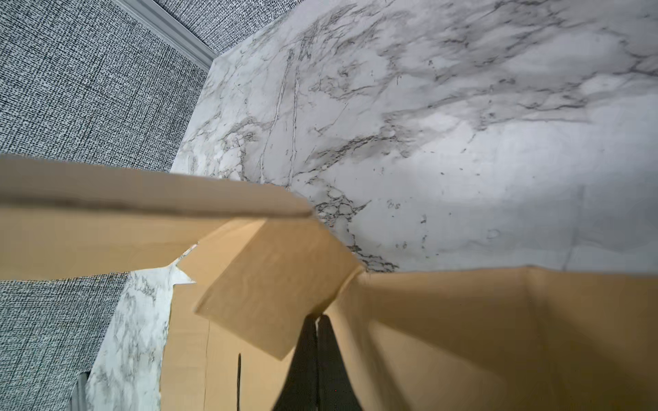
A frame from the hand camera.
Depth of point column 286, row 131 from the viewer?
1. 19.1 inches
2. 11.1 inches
2. 11.1 inches
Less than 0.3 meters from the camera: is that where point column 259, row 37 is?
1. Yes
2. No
2. No
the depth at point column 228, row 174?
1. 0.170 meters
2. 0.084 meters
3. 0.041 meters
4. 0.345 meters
4. 0.345 meters
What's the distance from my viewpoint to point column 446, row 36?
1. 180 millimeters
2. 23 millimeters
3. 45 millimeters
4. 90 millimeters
1. 180 millimeters
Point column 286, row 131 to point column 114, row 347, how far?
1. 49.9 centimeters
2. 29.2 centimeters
1. 49.9 centimeters
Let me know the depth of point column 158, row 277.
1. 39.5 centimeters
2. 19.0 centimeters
1. 39.5 centimeters
